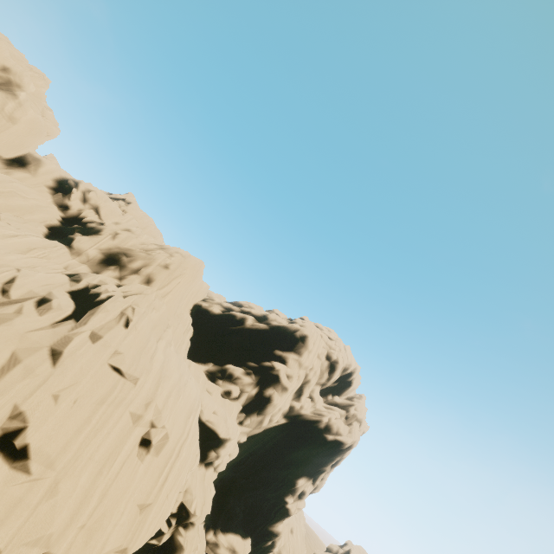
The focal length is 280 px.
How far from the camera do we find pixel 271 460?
117 ft

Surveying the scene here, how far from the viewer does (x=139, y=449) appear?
14.9 meters

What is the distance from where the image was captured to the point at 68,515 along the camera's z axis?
11.3 m

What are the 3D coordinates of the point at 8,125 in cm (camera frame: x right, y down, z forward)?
(-2662, -1505, 2744)

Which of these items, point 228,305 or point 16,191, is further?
point 228,305

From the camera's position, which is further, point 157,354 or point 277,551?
point 277,551

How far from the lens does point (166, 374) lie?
694 inches

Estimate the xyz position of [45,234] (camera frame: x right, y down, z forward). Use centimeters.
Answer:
(-2008, -371, 2402)

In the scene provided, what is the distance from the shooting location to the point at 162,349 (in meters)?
19.2

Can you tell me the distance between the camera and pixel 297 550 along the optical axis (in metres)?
44.8

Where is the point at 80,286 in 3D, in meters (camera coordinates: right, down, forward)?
(-13.05, 0.60, 18.44)

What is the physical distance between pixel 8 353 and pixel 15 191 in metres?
20.1

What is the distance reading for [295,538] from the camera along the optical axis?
46344 mm

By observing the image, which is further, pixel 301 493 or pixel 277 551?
pixel 277 551

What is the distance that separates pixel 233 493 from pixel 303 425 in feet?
42.6

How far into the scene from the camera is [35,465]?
1123 centimetres

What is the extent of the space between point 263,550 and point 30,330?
46542mm

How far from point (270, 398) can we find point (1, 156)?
38.0 m

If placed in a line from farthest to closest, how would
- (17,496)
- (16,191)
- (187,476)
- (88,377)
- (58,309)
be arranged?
1. (16,191)
2. (187,476)
3. (58,309)
4. (88,377)
5. (17,496)

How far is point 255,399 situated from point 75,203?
28.9 m

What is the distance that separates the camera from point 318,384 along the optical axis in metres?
38.4

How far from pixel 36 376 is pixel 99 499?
6224mm

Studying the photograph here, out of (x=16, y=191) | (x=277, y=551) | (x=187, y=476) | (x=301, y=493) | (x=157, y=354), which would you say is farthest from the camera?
(x=277, y=551)
